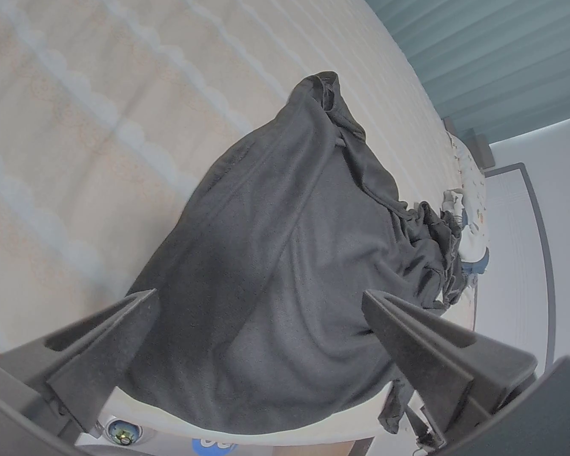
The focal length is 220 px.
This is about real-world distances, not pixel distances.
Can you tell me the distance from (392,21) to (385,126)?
4.056ft

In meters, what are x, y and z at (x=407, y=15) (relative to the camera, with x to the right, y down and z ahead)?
(0.785, -1.195, 0.848)

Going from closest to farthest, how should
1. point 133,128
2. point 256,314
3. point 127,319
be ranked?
point 127,319, point 133,128, point 256,314

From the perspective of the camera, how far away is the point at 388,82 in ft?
1.561

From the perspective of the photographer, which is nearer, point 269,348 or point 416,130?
point 269,348

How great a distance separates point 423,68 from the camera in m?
1.095

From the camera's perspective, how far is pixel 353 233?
0.827 ft

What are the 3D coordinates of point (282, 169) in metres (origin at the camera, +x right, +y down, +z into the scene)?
(-0.002, -0.048, 0.178)

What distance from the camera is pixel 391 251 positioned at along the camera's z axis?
0.308 meters

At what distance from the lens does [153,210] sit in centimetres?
12.2

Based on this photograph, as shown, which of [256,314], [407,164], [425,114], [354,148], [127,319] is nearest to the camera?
[127,319]

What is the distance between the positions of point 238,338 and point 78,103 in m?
0.190

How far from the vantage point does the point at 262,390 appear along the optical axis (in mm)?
155

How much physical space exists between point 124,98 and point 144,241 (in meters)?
0.098

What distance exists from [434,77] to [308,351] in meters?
1.737

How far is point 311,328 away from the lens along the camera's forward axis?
19.3cm

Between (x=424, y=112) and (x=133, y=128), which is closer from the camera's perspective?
(x=133, y=128)

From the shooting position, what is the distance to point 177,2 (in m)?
0.126

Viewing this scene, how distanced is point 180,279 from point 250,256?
1.98 inches

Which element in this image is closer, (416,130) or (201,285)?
(201,285)

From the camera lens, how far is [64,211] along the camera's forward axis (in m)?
0.087

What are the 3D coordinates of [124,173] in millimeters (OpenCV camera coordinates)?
(-97, -30, 109)
